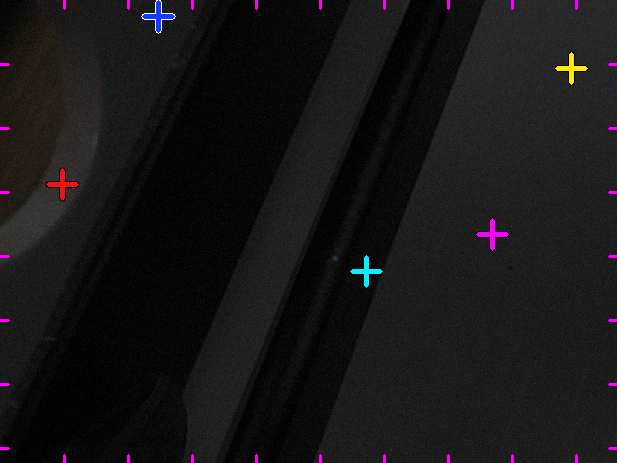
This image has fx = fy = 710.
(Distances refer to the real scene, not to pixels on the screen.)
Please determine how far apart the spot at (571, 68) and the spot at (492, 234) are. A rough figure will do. 8 cm
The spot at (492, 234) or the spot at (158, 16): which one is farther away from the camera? The spot at (492, 234)
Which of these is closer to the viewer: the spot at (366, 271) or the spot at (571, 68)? The spot at (366, 271)
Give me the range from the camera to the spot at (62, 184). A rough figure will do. 9 cm
